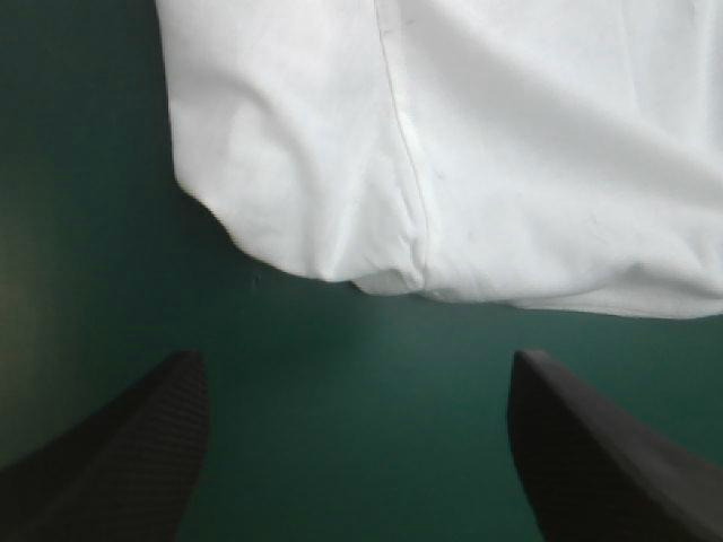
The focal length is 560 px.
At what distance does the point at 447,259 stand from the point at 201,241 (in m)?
0.090

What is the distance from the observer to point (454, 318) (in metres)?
0.220

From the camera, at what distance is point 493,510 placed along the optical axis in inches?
8.90

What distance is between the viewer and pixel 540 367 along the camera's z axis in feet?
0.347

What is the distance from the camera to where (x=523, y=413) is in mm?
110

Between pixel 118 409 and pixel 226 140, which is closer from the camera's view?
pixel 118 409

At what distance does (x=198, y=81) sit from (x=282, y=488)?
0.150 meters

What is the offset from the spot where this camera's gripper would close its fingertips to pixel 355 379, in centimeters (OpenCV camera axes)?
(-0.2, 2.1, 9.2)

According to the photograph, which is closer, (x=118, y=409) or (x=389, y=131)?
(x=118, y=409)

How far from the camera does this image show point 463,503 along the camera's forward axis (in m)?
0.223

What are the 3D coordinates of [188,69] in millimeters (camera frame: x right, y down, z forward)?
(-58, -60, 193)

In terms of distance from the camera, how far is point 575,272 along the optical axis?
222 mm

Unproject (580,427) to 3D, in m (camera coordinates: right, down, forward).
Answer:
(0.035, 0.029, 0.087)

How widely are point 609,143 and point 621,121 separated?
11 millimetres

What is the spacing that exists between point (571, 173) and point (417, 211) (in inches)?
2.70

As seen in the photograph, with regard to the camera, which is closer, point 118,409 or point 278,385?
point 118,409

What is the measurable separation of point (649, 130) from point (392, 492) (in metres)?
0.180

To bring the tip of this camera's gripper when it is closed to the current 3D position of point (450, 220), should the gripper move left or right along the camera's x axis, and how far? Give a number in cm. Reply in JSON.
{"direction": "right", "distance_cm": 3.4}

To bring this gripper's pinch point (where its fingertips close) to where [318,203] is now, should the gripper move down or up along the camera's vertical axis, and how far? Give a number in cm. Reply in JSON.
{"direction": "up", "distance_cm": 4.6}

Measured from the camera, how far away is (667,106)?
236mm

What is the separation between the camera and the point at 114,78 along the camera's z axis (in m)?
0.192

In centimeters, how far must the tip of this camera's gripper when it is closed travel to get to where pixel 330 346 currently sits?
9.1

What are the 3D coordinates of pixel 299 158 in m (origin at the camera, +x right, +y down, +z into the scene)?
(-0.020, -0.030, 0.197)

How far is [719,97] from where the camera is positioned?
24.2cm

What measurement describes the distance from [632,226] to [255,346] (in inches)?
6.19
